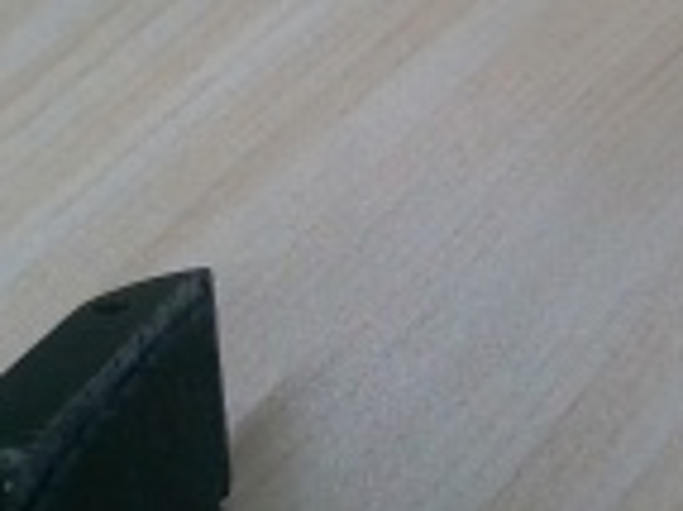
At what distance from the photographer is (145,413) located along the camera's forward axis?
0.250 ft

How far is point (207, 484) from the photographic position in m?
0.09

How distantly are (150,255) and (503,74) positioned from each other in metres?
0.05

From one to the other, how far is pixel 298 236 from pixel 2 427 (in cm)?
5.8

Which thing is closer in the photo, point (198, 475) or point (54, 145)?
point (198, 475)

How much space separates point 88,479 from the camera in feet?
0.22

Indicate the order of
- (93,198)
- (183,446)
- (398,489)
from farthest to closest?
(93,198)
(398,489)
(183,446)

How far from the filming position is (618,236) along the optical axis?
0.12 m

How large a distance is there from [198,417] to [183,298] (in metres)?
0.01

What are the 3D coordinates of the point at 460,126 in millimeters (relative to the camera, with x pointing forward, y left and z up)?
(125, -15, 16)

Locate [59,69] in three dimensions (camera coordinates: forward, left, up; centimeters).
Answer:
(13.9, 3.4, 2.3)

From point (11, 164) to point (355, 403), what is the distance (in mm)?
53

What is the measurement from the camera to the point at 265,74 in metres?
0.13

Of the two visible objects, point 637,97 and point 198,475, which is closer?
point 198,475

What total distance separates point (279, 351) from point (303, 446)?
0.037 feet

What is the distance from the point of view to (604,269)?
0.11 metres

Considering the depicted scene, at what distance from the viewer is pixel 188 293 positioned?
8.7cm

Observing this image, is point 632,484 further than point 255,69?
No

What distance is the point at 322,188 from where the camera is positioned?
0.12 m

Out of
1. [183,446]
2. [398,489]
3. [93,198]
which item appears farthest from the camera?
[93,198]

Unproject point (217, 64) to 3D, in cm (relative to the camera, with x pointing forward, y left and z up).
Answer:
(13.5, 1.5, 2.4)

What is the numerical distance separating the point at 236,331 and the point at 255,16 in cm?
4.5

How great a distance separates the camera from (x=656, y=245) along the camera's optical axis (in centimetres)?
11.3
